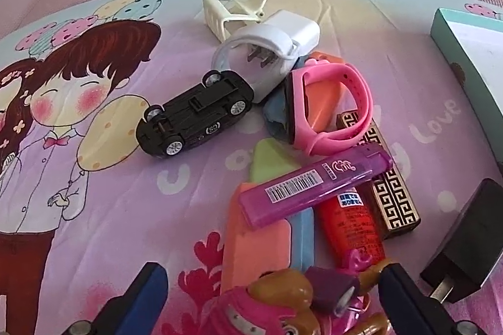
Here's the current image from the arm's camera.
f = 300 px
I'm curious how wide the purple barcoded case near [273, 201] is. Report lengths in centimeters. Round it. 2
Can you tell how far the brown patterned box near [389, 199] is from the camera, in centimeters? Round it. 15
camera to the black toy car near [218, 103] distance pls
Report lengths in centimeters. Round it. 17
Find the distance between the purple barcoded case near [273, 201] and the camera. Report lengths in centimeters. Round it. 13
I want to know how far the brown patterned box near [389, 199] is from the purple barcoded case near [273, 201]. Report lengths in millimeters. 64
